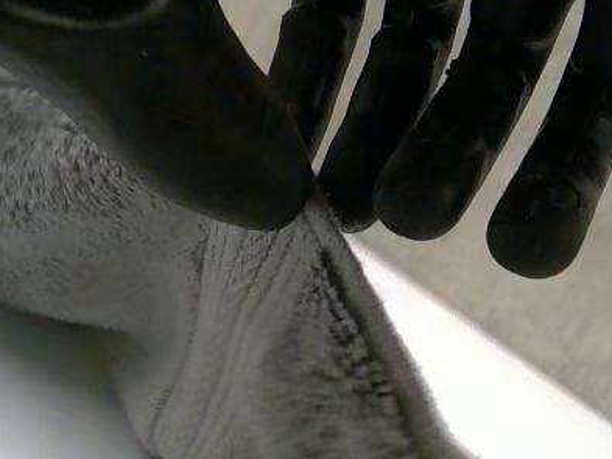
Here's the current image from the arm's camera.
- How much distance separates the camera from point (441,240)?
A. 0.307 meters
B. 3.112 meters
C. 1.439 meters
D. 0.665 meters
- D
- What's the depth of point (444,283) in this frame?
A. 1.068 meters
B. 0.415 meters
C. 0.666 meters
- C
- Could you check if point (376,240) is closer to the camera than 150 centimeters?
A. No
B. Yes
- B
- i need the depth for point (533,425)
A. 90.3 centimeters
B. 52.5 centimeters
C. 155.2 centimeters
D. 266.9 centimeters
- B
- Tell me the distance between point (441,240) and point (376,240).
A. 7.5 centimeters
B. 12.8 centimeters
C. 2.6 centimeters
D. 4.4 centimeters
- A
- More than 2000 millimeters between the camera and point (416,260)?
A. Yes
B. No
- B
